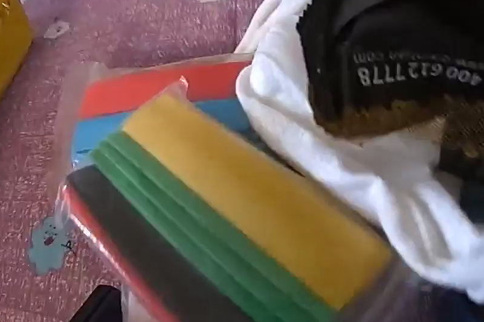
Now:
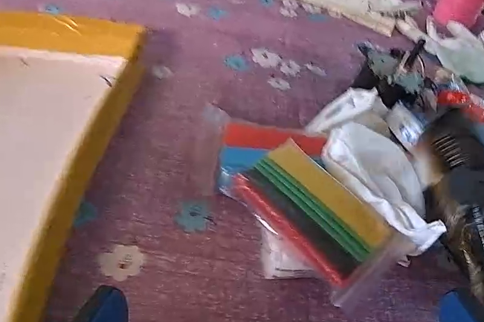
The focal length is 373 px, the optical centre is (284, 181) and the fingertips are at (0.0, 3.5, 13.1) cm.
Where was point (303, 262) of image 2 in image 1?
out of view
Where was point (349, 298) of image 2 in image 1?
out of view
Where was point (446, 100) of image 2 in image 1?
out of view
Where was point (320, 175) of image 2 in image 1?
[219, 140]
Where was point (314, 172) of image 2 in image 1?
[206, 138]
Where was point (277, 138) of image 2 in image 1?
[158, 85]
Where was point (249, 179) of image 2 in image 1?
[76, 186]
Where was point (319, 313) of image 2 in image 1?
out of view
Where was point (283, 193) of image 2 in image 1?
[131, 204]
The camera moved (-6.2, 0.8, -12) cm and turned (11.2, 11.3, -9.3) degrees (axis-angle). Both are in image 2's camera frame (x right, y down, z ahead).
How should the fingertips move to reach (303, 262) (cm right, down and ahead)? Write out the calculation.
In image 1: out of view, so can't triangulate
Depth by eye ≈ 19.2 cm
Right of the camera = (x − centre x) × depth / focal length = (303 − 284) × 19.2 / 373 = 1.0 cm
Down from the camera = (y − centre y) × depth / focal length = (262 − 181) × 19.2 / 373 = 4.2 cm
From the fingertips = (right, down, depth) − fingertips = (1.0, 4.2, 19.2) − (0.0, 3.5, 13.1) = (1.0, 0.7, 6.1) cm
Is that point where the fingertips would close? no
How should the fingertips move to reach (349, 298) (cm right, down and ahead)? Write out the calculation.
In image 1: out of view, so can't triangulate
Depth by eye ≈ 18.6 cm
Right of the camera ≈ 3.4 cm
Down from the camera ≈ 6.2 cm
From the fingertips = (right, down, depth) − fingertips = (3.4, 6.2, 18.6) − (0.0, 3.5, 13.1) = (3.4, 2.7, 5.5) cm
Is that point where the fingertips would close? no
